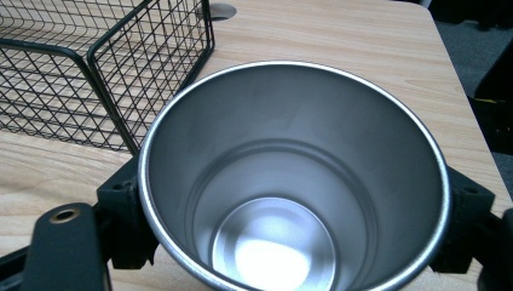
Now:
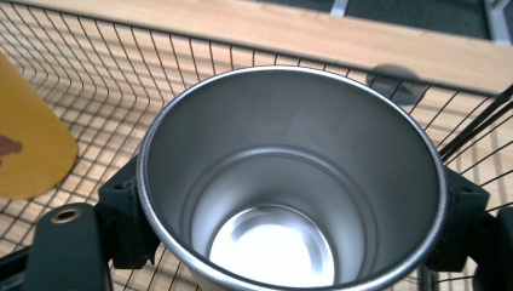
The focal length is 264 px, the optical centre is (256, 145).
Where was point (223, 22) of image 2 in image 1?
out of view
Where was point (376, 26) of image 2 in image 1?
out of view
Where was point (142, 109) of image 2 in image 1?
[16, 28]
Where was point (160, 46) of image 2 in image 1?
out of view
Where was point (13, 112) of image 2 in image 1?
out of view
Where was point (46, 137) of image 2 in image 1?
out of view
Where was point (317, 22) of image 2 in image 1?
out of view
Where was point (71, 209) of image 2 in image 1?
on the gripper
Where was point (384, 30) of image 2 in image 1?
out of view
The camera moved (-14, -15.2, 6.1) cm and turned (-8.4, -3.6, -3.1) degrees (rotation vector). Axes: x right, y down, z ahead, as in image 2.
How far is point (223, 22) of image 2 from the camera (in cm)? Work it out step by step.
In image 1: out of view, so can't triangulate
Depth by eye ≈ 27.6 cm
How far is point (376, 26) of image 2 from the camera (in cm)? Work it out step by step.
In image 1: out of view, so can't triangulate
Depth by eye ≈ 26.9 cm
